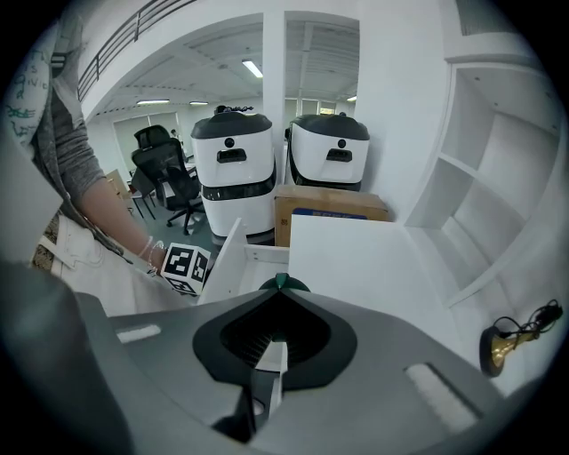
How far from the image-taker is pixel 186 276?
19.0cm

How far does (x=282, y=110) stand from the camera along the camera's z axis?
1.15m

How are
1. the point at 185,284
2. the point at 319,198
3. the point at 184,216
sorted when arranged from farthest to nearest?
1. the point at 184,216
2. the point at 319,198
3. the point at 185,284

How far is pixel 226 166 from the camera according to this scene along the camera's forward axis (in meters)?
0.72

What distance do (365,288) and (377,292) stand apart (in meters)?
0.03

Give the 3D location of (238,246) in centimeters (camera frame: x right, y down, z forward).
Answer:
(-13.3, 7.0, 39.6)

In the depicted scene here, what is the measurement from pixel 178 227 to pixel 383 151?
2162 mm

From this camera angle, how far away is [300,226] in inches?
14.18

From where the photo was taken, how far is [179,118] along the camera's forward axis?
3.57m

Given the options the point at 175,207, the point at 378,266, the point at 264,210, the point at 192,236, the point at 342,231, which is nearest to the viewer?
the point at 378,266

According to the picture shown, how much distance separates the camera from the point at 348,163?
77.8 centimetres

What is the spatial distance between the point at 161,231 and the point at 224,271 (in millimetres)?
1770

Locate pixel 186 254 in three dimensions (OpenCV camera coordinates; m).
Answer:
(-0.174, 0.056, 0.210)

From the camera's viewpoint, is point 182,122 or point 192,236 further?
point 182,122

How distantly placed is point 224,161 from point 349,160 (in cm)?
76.8

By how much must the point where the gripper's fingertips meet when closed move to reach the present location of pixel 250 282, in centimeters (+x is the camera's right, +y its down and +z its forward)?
(-10.4, 14.9, 32.9)

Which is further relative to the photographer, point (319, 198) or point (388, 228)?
point (319, 198)

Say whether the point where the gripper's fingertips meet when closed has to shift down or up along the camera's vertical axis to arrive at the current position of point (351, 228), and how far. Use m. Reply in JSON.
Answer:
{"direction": "up", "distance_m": 0.039}

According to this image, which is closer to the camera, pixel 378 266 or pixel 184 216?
pixel 378 266

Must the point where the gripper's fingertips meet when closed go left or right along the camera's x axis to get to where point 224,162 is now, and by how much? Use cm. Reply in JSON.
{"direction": "left", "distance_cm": 32.9}

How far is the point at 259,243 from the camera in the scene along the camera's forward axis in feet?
3.52

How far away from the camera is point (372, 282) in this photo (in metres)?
0.23

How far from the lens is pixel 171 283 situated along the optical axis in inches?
7.81

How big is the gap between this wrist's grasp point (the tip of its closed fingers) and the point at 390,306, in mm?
251

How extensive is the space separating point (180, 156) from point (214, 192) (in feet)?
1.93

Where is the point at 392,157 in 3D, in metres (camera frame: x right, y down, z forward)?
(0.664, -0.400, 0.628)

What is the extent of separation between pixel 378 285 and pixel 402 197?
2.058 ft
